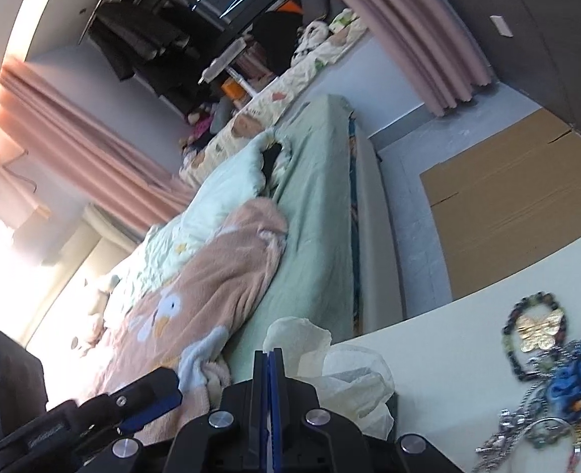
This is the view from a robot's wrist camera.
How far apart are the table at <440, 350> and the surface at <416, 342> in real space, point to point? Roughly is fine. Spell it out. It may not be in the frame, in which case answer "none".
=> Three centimetres.
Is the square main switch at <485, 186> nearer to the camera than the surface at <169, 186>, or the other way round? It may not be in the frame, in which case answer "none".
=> none
